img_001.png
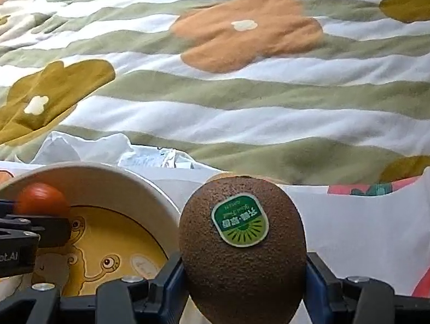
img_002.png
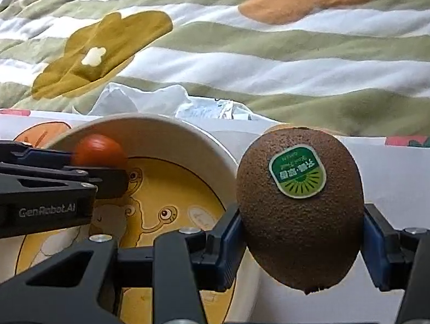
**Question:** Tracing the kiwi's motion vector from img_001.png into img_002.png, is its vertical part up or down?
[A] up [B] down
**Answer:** A

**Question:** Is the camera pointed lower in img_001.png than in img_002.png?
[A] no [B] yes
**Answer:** A

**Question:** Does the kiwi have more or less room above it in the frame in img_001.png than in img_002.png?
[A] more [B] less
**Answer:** A

